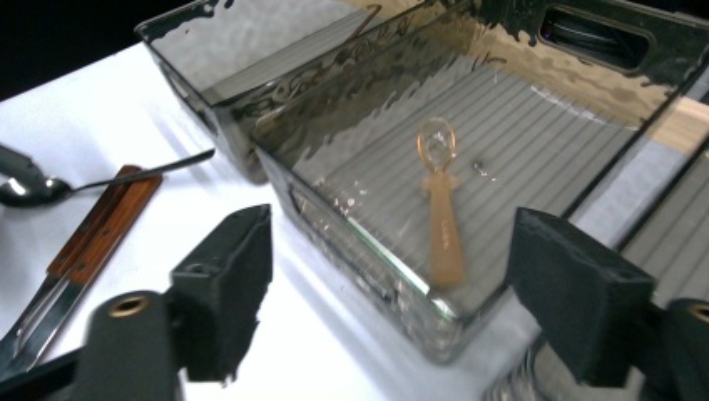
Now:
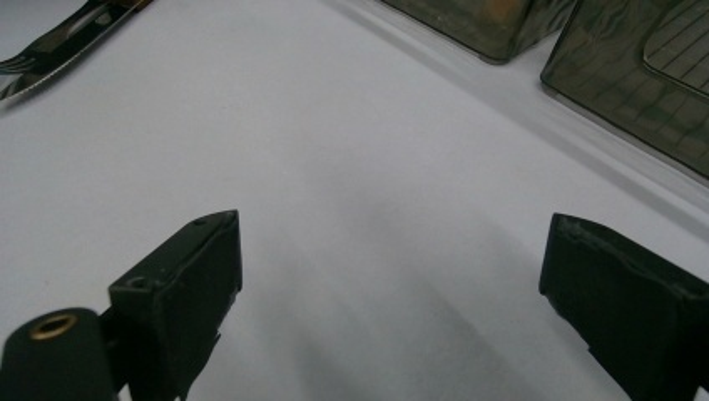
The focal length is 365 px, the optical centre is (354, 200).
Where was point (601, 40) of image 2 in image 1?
out of view
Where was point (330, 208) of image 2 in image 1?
out of view
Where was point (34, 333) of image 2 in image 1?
on the gripper
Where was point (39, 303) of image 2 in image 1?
out of view
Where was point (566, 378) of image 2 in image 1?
out of view
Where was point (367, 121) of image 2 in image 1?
out of view
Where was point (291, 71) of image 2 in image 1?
[227, 385]
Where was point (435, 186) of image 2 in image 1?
out of view
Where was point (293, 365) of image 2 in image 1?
out of view
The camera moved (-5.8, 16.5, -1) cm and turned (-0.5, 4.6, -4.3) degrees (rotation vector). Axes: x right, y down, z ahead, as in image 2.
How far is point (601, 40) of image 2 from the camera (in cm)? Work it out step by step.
In image 1: out of view, so can't triangulate
Estimated depth ≈ 15.9 cm
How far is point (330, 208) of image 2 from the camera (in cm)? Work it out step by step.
In image 1: out of view, so can't triangulate
Estimated depth ≈ 14.7 cm
